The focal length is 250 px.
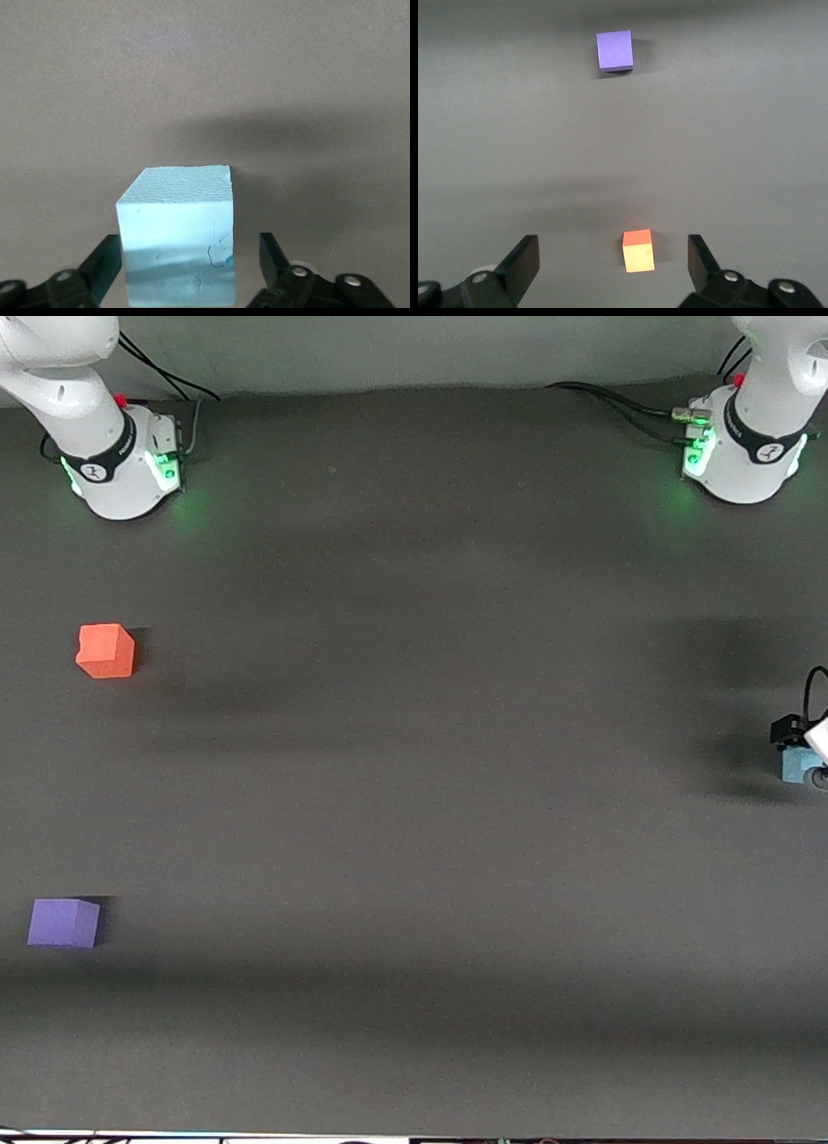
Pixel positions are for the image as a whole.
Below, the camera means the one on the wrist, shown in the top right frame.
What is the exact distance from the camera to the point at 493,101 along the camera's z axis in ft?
1.751

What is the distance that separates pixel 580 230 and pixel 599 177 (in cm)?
13.6

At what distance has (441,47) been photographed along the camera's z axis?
51.7cm

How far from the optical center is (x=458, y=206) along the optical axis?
1.925 ft

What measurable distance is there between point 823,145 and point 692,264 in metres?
0.544

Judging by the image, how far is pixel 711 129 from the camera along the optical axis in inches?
20.66

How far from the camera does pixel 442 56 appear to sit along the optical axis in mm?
520

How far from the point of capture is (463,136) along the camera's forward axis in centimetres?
55.2

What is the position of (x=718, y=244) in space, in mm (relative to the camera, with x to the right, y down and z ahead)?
(219, 206, 575)

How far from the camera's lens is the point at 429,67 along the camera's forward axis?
0.526m

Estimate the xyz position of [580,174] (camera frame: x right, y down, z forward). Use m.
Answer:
(-0.093, 0.046, 0.558)

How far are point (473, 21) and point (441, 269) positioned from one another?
1.912ft

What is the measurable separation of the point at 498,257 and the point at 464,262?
88 millimetres

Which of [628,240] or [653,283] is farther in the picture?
[653,283]

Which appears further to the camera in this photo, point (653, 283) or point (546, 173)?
point (653, 283)

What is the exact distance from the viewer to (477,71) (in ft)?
1.718

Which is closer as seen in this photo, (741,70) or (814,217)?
(741,70)
